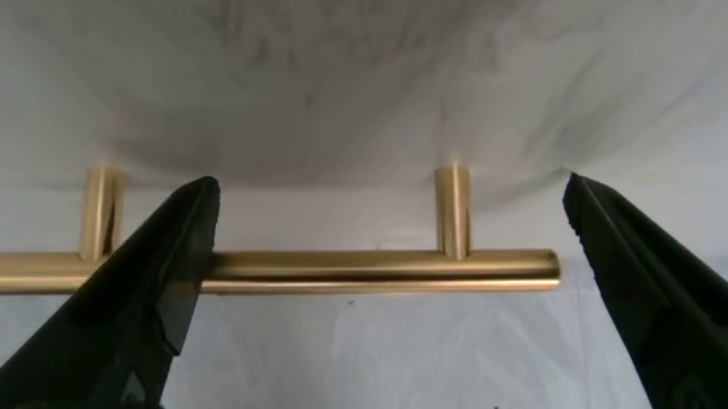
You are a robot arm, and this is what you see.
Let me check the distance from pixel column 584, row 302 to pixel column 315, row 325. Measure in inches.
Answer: around 12.3 in
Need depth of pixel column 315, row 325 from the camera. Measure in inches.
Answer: around 20.5 in
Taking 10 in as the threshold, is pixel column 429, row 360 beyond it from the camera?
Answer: yep
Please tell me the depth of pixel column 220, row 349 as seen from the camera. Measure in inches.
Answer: around 20.3 in
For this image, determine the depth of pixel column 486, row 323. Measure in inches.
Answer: around 20.7 in
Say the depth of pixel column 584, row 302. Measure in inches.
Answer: around 21.0 in
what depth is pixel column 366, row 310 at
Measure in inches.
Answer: around 20.7 in
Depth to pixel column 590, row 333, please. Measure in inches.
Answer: around 20.7 in
